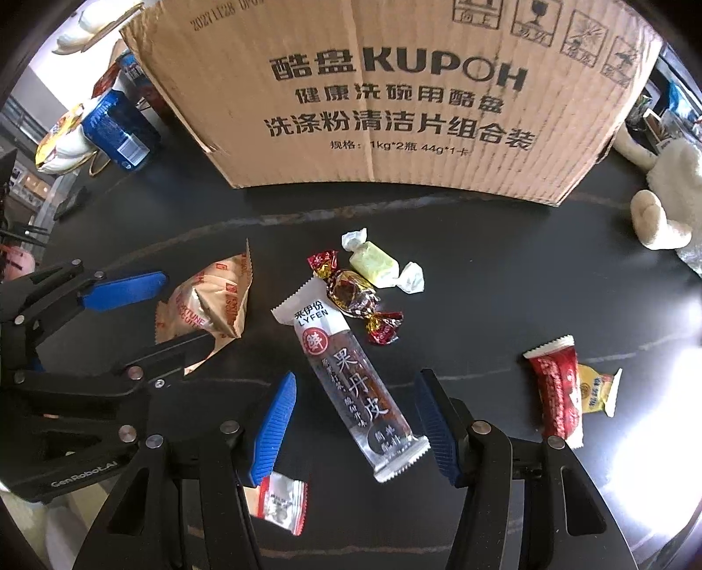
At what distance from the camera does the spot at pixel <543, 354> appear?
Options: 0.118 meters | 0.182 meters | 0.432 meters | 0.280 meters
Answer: 0.118 meters
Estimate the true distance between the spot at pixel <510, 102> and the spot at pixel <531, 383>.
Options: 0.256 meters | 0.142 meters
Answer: 0.142 meters
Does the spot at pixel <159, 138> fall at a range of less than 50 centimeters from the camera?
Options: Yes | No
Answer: Yes
